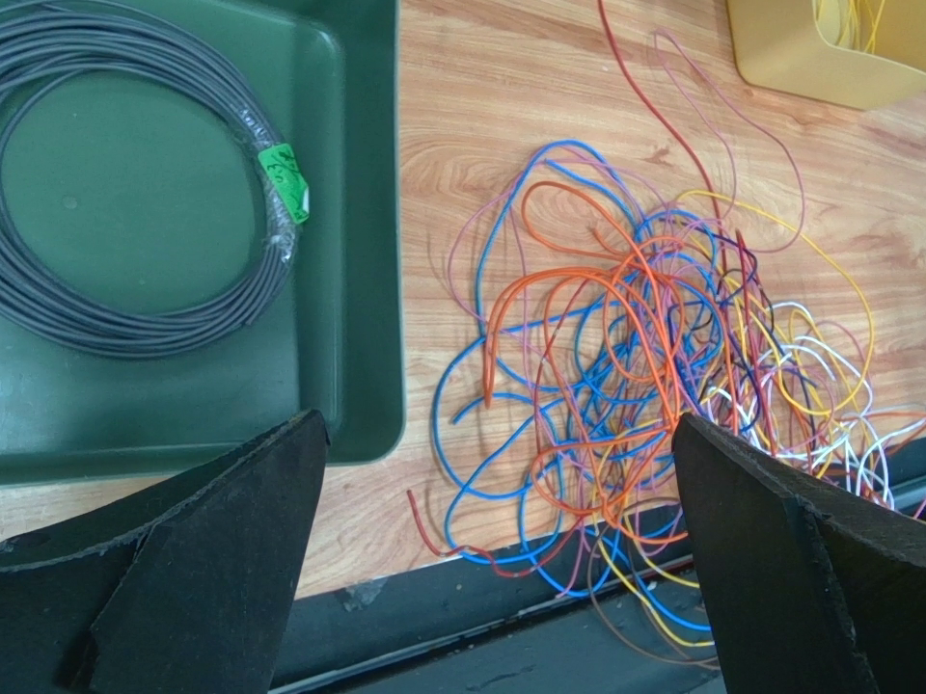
Prompt: Horizontally, does moving the gripper right lead toward the grey coil at (33, 44)? Answer yes or no.
Response: no

Prompt: Based on the image, should the gripper go right or left to steer clear of the green tray at (12, 411)?
Response: right

Prompt: Starting from the green tray at (12, 411), which way in the image do you go to reach the grey coil at (33, 44): up or down?
Response: up

Prompt: Assess: does a 9.2 inches forward motion of the gripper leave the fingertips short of the grey coil at (33, 44)? Answer yes or no.
Response: no

